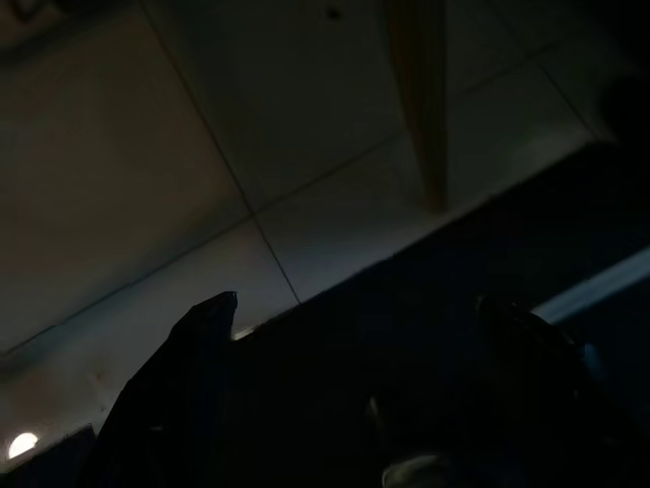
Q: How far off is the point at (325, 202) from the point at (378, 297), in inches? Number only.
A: 5.5
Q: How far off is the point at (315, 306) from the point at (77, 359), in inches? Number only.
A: 12.0
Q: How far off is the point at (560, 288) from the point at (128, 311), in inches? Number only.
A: 21.1
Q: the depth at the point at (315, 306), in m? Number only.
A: 0.511
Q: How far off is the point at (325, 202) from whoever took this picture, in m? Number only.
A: 0.542
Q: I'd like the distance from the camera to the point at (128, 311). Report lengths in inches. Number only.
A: 20.6
